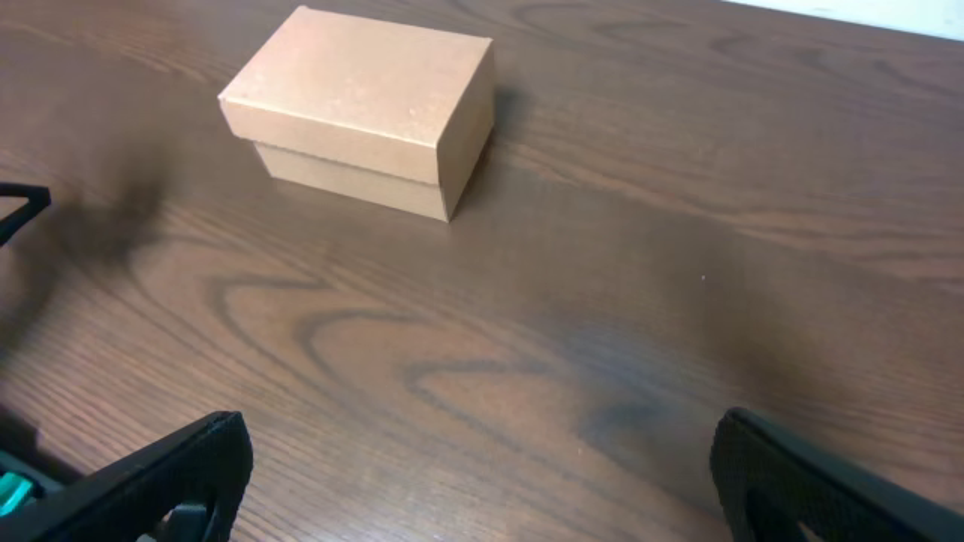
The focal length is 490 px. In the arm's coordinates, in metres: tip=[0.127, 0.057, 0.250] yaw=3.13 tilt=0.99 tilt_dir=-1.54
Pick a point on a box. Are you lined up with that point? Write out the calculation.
Box: at (359, 98)
Spot straight below the gripper: (503, 535)
Error right in the image ≈ -0.105 m
Error up in the image ≈ 0.300 m
Image right, in the arm's axes = (cos(yaw), sin(yaw)) = (cos(3.13), sin(3.13)) = (-1.000, 0.012)
Image up, in the arm's axes = (-sin(yaw), cos(yaw)) = (-0.012, -1.000)
Move = error right × image right + error up × image up = -0.105 × (-1.000, 0.012) + 0.300 × (-0.012, -1.000) = (0.101, -0.301) m
Target = tip + move = (0.127, 0.057) + (0.101, -0.301) = (0.228, -0.244) m
Length of the move = √(0.101² + (-0.301)²) = 0.317 m
Lined up (within 0.02 m)? 0.317 ≥ 0.02, so no
